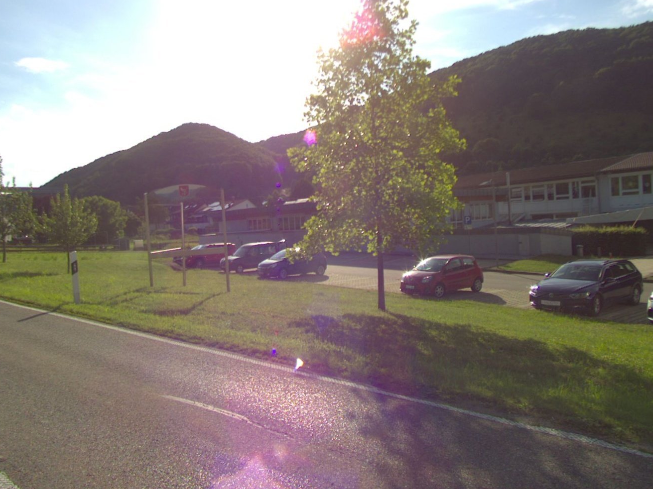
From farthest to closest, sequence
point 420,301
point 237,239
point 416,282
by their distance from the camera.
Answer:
point 237,239 → point 416,282 → point 420,301

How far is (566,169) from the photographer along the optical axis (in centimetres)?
5155

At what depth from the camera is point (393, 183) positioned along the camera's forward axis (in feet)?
37.3

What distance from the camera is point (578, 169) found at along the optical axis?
50040 millimetres

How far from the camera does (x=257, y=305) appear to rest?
12109mm

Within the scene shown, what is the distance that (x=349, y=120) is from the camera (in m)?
11.5

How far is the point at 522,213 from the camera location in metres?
51.6

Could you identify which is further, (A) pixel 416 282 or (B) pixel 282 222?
(B) pixel 282 222

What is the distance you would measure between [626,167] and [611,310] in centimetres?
3296

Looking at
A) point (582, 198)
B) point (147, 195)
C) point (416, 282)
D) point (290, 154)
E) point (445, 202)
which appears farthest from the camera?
point (582, 198)

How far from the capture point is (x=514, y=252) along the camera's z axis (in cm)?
3465

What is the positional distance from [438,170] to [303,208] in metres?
35.6

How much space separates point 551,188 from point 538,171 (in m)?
2.62

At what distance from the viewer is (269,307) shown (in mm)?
11428

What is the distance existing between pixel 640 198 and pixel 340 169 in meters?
41.5

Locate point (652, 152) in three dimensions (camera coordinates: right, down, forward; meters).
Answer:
(30.42, -8.45, 50.20)

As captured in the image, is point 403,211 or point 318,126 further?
point 318,126

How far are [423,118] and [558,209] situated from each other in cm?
4155

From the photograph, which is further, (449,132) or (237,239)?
(237,239)

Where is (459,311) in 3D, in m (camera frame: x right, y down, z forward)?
(3.75, 1.84, 14.78)

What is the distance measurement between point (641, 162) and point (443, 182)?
40894 mm

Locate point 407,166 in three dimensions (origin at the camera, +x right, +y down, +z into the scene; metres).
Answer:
(1.96, -1.86, 12.40)

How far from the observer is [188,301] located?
40.0 ft
